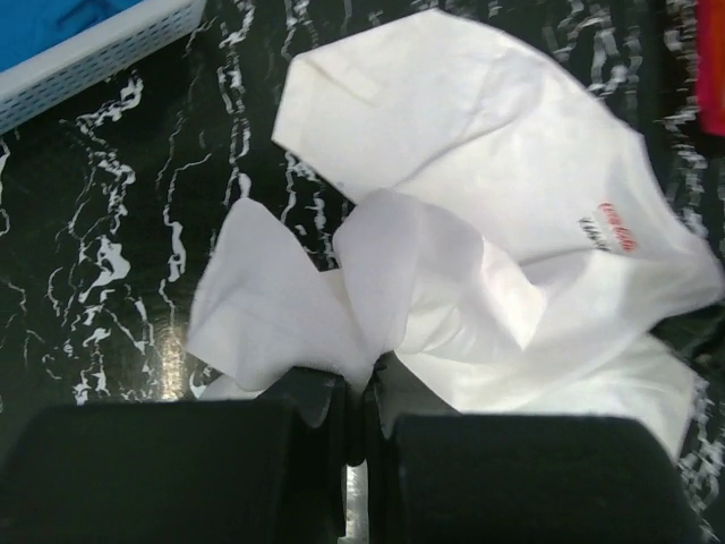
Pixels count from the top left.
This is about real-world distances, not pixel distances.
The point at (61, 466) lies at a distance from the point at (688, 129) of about 644 millimetres.
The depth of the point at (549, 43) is 474 millimetres.
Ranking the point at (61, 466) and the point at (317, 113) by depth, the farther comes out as the point at (317, 113).
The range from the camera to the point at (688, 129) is 505 millimetres.
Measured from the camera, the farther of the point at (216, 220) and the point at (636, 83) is the point at (636, 83).
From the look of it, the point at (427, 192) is 436 millimetres from the camera.
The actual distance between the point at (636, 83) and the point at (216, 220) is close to 481 millimetres.
